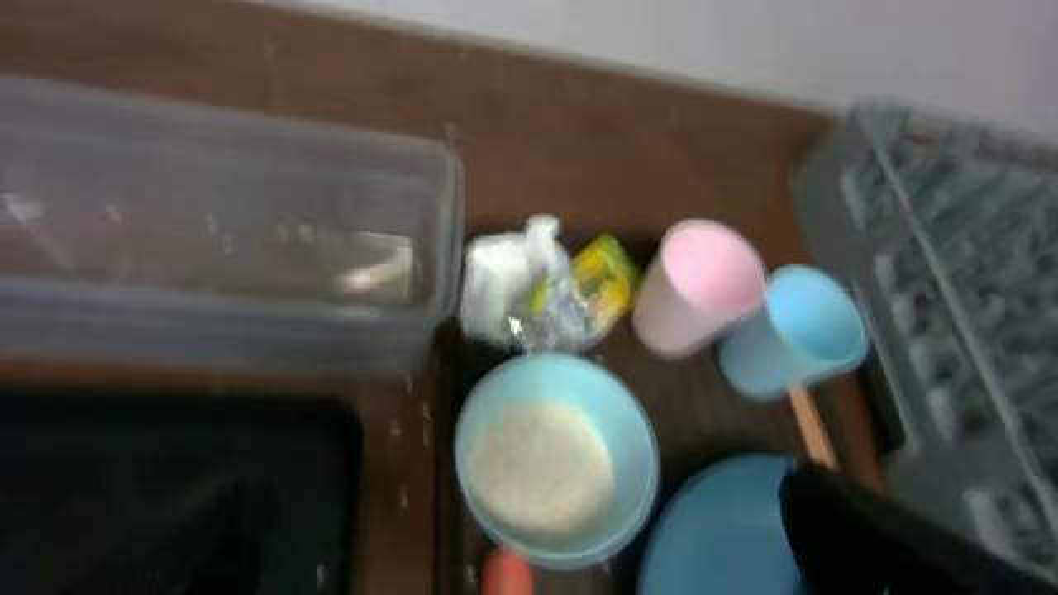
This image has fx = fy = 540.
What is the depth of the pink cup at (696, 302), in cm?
39.7
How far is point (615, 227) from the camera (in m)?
0.478
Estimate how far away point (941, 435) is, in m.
0.369
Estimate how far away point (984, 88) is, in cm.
65.1
